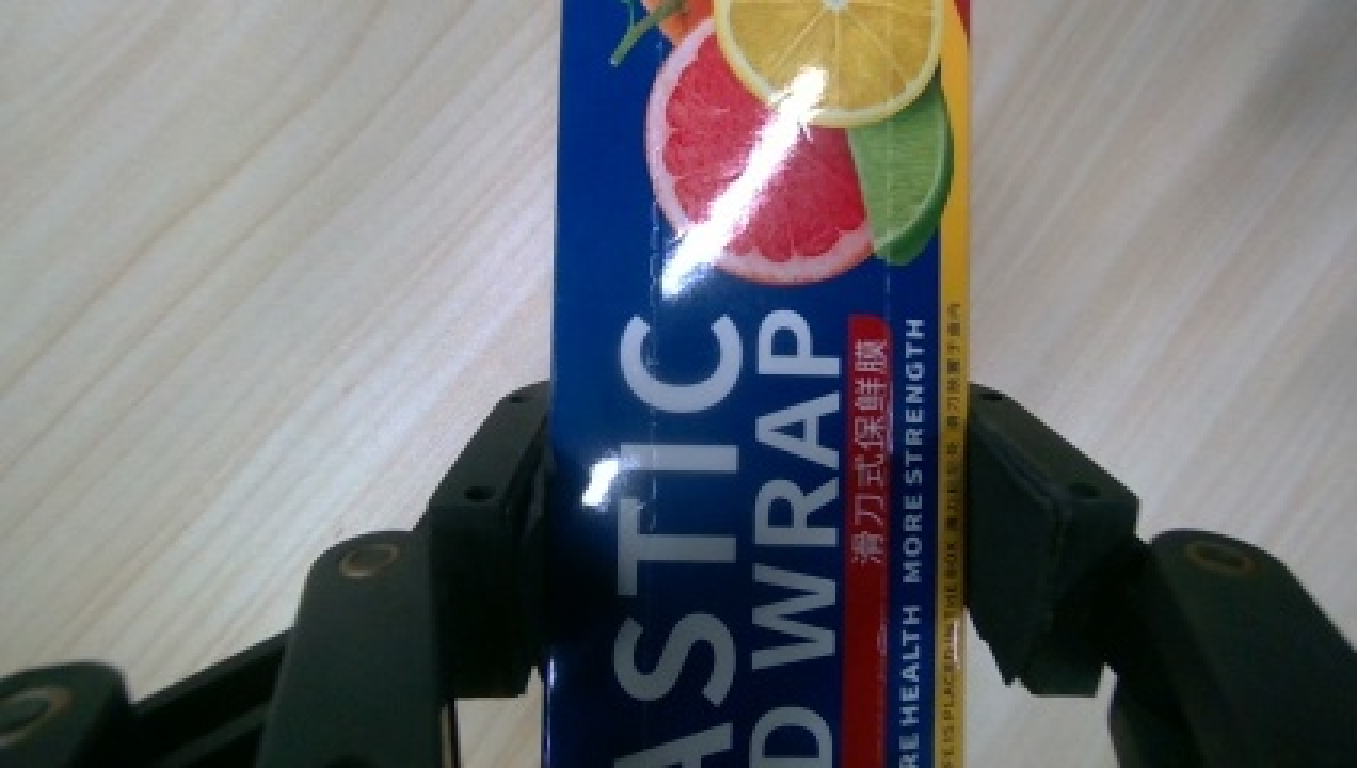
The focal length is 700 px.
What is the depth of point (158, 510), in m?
0.171
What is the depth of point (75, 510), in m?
0.168
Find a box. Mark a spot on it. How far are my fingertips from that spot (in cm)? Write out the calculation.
Where the fingertips would meet: pixel (738, 430), depth ~ 11.4 cm
Box: pixel (760, 363), depth ~ 8.6 cm
Ahead = object depth - fingertip depth = 8.6 - 11.4 = -2.8 cm
Right of the fingertips ~ 0.0 cm
Down from the fingertips ~ -1.0 cm
Total distance = sqrt(ahead**2 + right**2 + down**2) = sqrt((-2.8)**2 + 0.0**2 + (-1.0)**2) = 3.0 cm
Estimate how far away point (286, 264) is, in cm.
17.6
